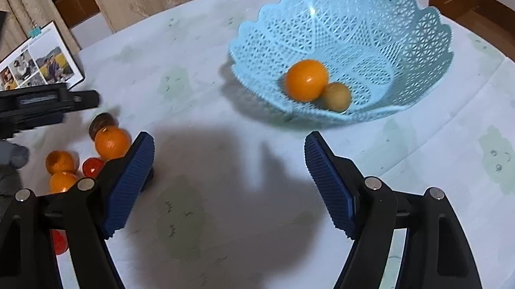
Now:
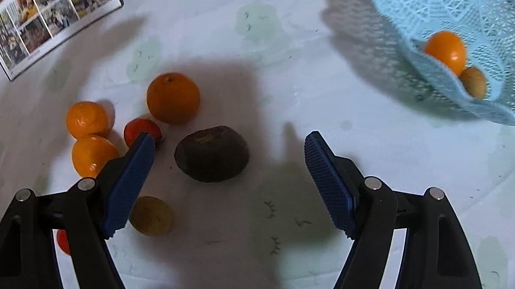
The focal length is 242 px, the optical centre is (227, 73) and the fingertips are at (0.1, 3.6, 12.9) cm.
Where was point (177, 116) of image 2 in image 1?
[114, 154]
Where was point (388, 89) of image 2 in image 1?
[261, 116]
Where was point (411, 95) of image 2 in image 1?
[281, 117]
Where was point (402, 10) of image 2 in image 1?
[282, 50]
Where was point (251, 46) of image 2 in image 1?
[166, 102]
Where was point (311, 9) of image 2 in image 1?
[214, 65]
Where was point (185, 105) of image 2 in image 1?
[119, 148]
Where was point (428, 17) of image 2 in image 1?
[312, 49]
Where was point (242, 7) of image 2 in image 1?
[165, 72]
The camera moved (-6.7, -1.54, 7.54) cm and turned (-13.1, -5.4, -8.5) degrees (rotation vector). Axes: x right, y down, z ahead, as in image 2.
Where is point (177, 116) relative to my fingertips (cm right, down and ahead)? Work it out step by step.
Same point in image 1: (114, 154)
Lens distortion: too large to triangulate
Depth by eye ≈ 16.3 cm
Right of the camera ≈ -3.5 cm
Down from the camera ≈ 3.0 cm
From the fingertips = (right, down, depth) - fingertips = (-3.5, 3.0, 16.3) - (0.1, 3.6, 12.9) = (-3.6, -0.6, 3.4) cm
Would closing now pinch that exact spot? no
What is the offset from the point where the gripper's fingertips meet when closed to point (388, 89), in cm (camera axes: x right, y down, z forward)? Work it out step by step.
Same point in image 1: (261, 116)
Lens distortion: too large to triangulate
Depth by eye ≈ 14.5 cm
Right of the camera ≈ 11.5 cm
Down from the camera ≈ 1.1 cm
From the fingertips = (right, down, depth) - fingertips = (11.5, 1.1, 14.5) - (0.1, 3.6, 12.9) = (11.4, -2.5, 1.6) cm
Would closing now pinch that exact spot? no
